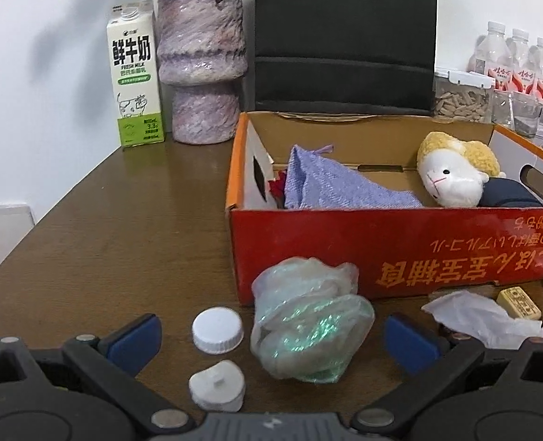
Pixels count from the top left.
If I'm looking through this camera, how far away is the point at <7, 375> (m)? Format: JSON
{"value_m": 0.068}

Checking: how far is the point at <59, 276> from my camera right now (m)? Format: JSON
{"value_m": 0.250}

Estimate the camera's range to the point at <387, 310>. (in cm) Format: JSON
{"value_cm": 21.4}

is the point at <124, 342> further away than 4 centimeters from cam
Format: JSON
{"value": true}

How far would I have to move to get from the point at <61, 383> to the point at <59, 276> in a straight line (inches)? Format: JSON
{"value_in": 8.1}

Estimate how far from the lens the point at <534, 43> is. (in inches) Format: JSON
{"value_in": 18.8}

